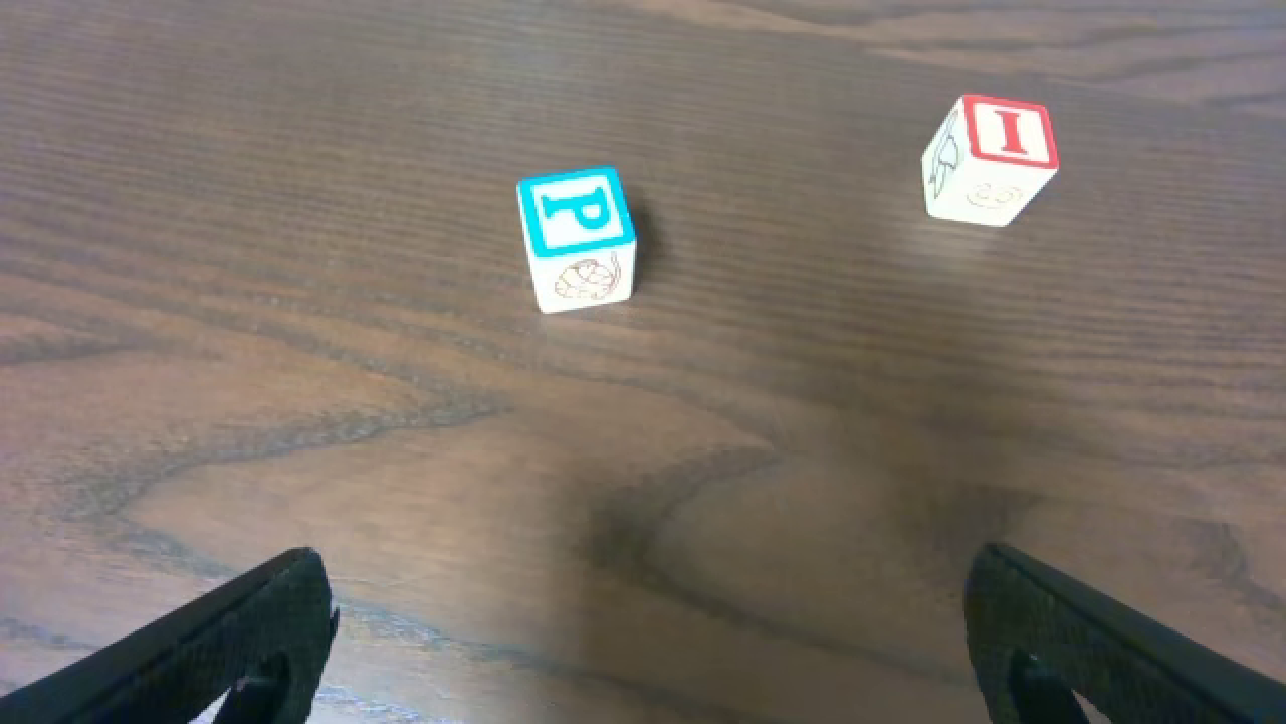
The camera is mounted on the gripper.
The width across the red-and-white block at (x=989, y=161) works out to 0.043 m.
